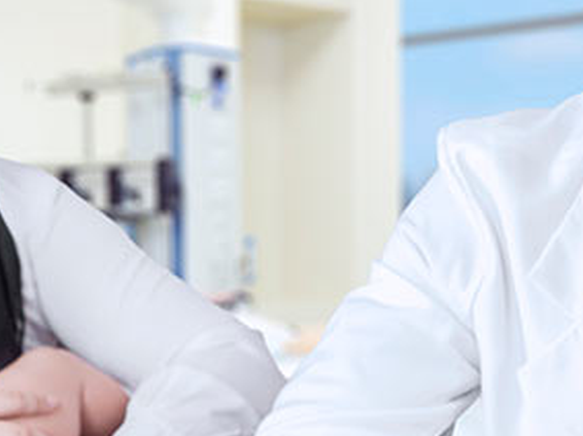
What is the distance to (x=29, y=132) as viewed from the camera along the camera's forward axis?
1.39m

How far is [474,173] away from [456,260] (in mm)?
90

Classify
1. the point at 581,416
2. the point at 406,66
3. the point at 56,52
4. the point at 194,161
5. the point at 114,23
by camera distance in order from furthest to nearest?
the point at 406,66, the point at 194,161, the point at 114,23, the point at 56,52, the point at 581,416

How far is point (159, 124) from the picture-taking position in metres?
2.77

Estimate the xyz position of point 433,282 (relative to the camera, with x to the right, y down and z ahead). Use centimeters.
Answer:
(13, 6, 126)

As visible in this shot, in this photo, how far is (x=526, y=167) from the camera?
4.26 ft

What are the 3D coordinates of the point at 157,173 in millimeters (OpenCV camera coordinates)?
(-228, -75, 2234)

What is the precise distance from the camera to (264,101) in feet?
19.8

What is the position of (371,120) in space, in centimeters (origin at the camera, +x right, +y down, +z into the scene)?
(30, -36, 497)

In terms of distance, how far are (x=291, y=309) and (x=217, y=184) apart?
77 cm

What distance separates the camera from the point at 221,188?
11.8 feet

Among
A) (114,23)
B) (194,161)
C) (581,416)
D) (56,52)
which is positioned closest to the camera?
(581,416)

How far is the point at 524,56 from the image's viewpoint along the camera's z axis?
5.51 meters

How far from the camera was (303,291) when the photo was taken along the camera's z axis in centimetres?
340

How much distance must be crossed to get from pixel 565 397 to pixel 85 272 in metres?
0.49

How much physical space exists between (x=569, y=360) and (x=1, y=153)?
0.60 meters

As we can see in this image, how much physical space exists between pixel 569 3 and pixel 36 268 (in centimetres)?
530

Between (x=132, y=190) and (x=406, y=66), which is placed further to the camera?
(x=406, y=66)

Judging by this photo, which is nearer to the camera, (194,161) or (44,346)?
(44,346)

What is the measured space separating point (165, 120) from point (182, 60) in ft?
1.61

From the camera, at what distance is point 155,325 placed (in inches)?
53.2

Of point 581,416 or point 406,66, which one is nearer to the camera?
point 581,416

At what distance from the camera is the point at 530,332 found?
124 cm
